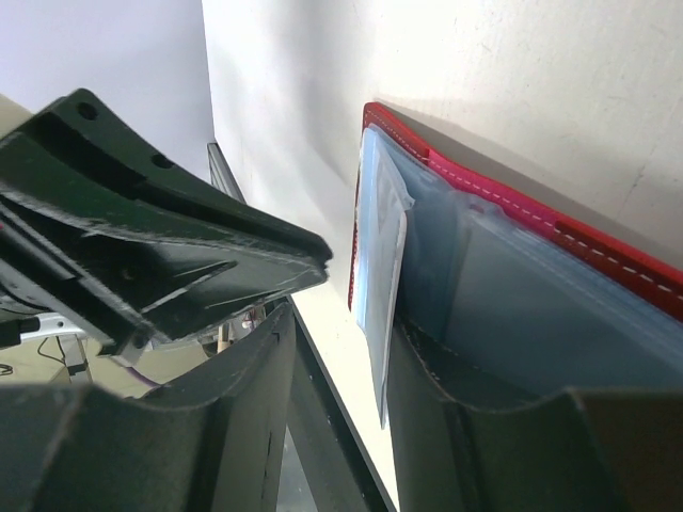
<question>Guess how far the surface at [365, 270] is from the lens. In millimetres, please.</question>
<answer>approximately 168 millimeters</answer>
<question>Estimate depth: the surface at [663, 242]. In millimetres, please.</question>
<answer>approximately 72 millimeters</answer>
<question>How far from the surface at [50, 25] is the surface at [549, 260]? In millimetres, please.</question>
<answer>approximately 696 millimeters</answer>
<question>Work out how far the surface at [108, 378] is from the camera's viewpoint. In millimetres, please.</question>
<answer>approximately 826 millimeters</answer>
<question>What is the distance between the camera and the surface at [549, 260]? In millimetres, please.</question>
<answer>approximately 86 millimeters</answer>
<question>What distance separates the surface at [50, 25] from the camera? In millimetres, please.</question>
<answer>approximately 541 millimeters</answer>
